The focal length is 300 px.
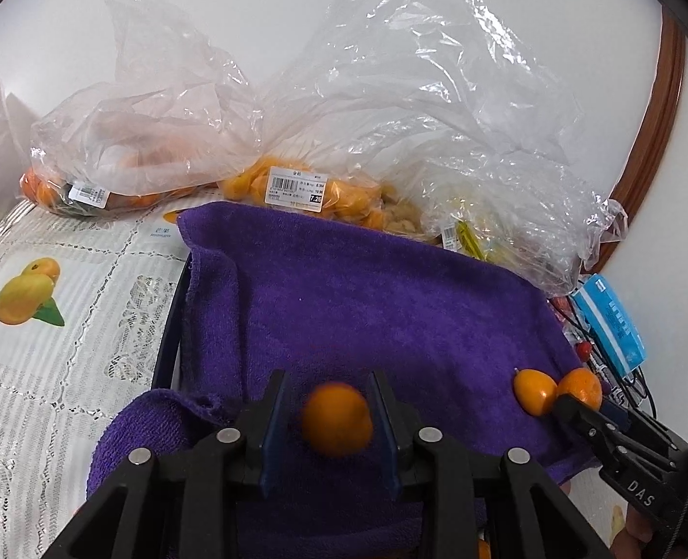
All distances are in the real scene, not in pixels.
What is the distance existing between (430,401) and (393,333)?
5.5 cm

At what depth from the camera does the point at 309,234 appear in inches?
8.57

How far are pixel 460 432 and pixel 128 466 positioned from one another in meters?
0.172

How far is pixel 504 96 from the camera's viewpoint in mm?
112

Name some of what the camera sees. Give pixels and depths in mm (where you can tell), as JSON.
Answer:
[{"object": "small orange kumquat", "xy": [337, 419], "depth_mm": 110}, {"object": "purple towel", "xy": [358, 306], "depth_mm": 212}, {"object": "mandarin", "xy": [579, 385], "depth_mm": 147}, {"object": "fruit-print tablecloth", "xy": [41, 354]}]

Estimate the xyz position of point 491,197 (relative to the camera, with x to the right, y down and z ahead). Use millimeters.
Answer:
(141, -80, 254)

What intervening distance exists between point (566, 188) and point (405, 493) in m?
0.235

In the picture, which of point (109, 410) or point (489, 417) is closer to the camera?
point (109, 410)

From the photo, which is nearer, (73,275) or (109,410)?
(109,410)

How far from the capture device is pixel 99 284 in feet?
0.481

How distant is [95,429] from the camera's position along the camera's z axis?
89 millimetres

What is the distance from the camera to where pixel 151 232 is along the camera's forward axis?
19.7cm

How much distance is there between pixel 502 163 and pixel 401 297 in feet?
0.497

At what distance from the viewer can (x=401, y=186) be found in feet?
0.898

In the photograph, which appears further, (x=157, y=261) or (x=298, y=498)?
(x=157, y=261)

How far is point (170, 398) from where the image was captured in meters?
0.087

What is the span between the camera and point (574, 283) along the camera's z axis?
26.9cm

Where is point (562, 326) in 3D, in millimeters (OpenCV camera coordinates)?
(287, 54, 311)
